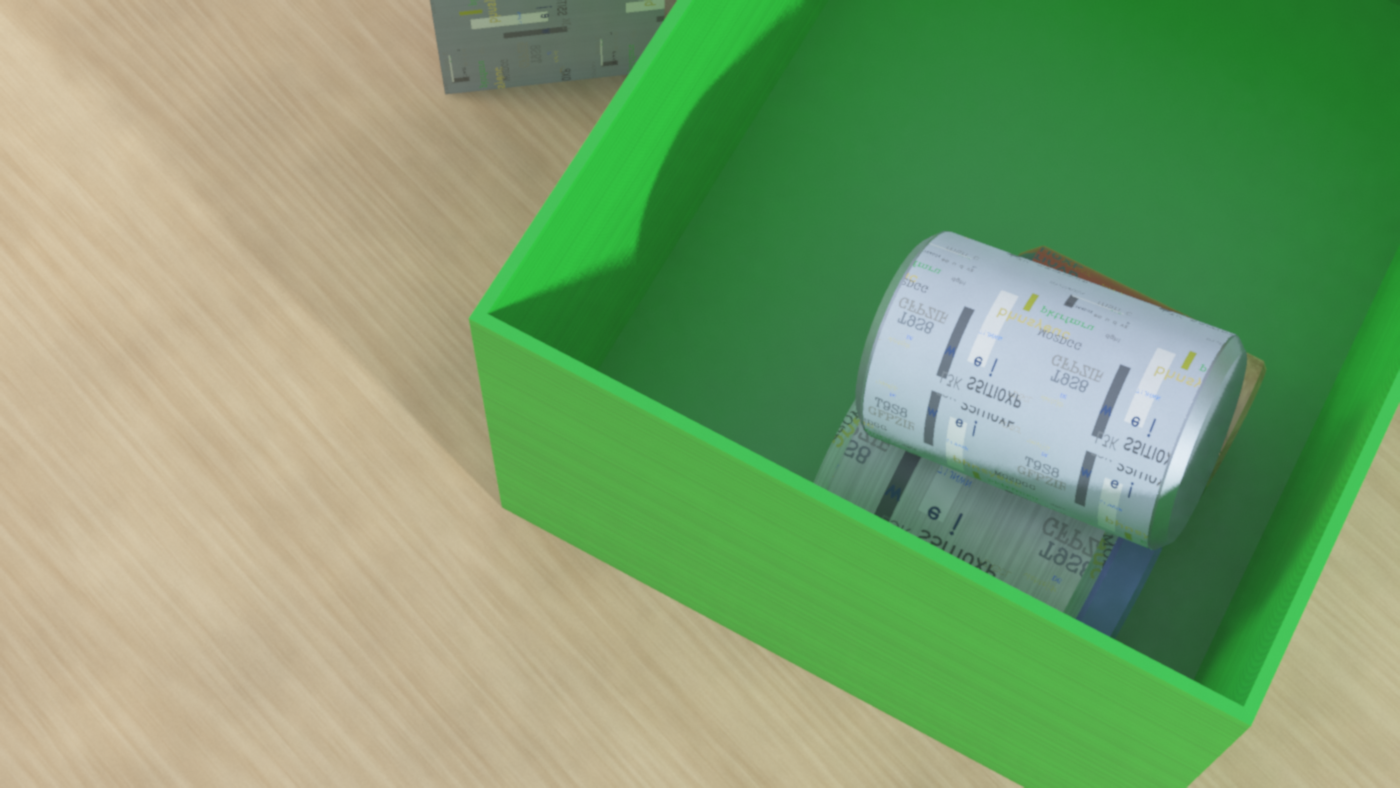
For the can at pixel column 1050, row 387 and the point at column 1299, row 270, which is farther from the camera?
The point at column 1299, row 270.

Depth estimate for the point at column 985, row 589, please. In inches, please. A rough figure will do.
25 inches.

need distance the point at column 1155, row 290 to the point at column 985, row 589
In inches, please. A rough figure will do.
10 inches.

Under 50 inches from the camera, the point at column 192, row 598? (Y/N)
Y.

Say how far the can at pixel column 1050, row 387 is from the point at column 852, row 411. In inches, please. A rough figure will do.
4 inches.

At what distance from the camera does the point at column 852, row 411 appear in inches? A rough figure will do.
30 inches.

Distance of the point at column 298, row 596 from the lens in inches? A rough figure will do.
32 inches.

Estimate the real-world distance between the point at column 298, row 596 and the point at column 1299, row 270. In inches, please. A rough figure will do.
16 inches.

